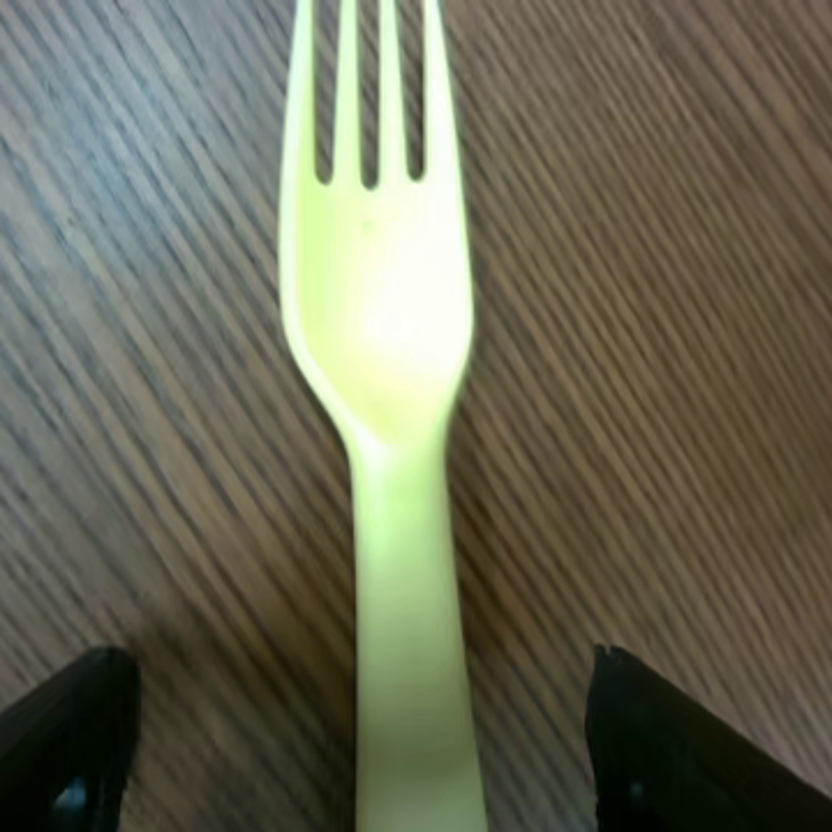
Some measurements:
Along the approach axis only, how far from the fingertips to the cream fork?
3.1 cm
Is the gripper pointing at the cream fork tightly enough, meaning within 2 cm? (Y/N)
N
